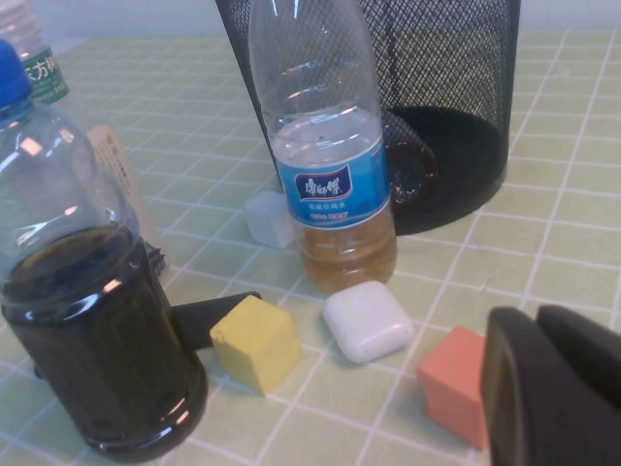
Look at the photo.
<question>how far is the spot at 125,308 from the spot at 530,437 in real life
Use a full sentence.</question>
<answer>From the spot at 530,437 to the spot at 125,308 it is 9.9 in.</answer>
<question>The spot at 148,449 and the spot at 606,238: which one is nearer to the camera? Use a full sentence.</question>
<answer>Between the spot at 148,449 and the spot at 606,238, the one that comes first in depth is the spot at 148,449.</answer>
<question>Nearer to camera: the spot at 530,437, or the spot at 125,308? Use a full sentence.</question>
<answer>Between the spot at 530,437 and the spot at 125,308, the one more in the foreground is the spot at 530,437.</answer>
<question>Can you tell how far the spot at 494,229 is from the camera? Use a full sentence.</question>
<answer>The spot at 494,229 has a depth from the camera of 19.1 in.</answer>
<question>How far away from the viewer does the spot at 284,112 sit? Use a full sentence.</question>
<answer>The estimated depth of the spot at 284,112 from the camera is 13.4 in.</answer>
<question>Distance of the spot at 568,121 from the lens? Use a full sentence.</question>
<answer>From the viewpoint of this photo, the spot at 568,121 is 23.7 in away.</answer>
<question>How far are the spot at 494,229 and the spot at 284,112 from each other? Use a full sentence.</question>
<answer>As the crow flies, the spot at 494,229 to the spot at 284,112 is 9.1 in.</answer>
